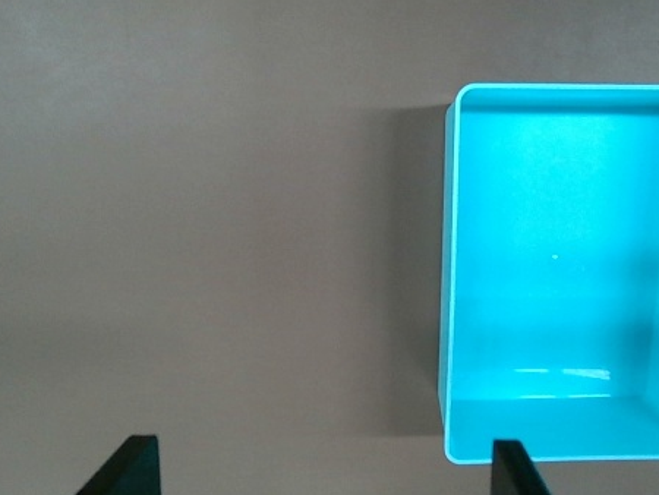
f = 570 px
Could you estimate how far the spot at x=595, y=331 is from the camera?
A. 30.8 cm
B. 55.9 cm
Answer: B
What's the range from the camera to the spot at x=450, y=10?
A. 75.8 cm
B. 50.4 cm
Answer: B
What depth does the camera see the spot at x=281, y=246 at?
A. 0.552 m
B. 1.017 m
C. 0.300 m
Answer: A
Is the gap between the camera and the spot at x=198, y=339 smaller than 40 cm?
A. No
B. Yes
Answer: A
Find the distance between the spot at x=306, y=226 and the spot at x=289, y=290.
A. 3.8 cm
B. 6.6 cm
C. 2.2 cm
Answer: B
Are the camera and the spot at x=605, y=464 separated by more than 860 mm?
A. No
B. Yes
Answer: A
